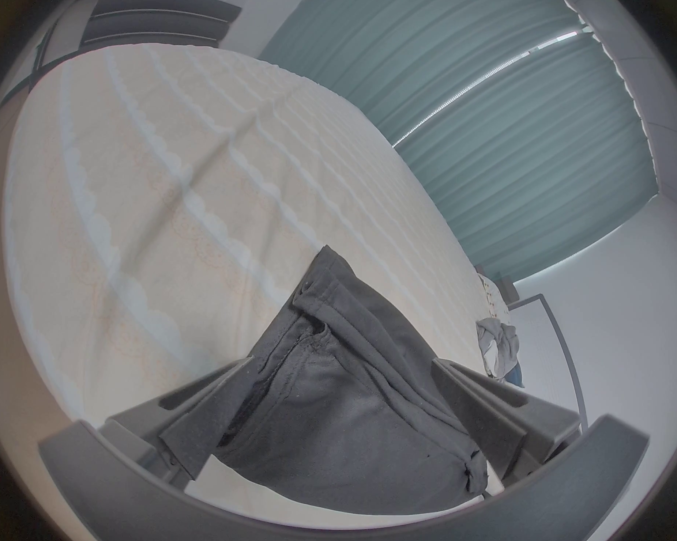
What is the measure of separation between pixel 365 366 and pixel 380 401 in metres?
0.043

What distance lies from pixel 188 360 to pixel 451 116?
5.807ft

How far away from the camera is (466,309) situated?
57.0 cm

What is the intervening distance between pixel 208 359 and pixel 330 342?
9.0 cm

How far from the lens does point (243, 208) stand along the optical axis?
0.507 ft

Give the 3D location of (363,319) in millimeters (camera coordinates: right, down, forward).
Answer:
(20, 40, 151)

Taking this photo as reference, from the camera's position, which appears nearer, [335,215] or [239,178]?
[239,178]

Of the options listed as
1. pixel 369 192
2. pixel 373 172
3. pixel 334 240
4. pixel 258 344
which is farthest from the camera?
pixel 373 172

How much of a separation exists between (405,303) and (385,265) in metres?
0.068

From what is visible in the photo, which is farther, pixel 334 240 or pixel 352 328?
pixel 334 240

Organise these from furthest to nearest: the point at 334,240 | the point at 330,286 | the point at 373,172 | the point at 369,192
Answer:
the point at 373,172 → the point at 369,192 → the point at 334,240 → the point at 330,286

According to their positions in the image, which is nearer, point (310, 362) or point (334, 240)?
point (310, 362)

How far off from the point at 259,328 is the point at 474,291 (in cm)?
102.5

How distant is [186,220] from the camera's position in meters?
0.115

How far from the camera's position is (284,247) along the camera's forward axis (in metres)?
0.170

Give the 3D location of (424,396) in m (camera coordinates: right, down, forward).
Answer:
(0.100, 0.148, 0.186)

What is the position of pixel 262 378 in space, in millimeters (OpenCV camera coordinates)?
(-49, 69, 107)

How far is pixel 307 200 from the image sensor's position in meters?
0.221

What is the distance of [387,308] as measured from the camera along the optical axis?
0.204 metres

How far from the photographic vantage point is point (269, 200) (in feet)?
0.589

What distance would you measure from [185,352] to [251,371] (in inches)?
1.70

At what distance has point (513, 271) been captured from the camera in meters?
1.480

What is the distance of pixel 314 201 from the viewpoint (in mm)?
231
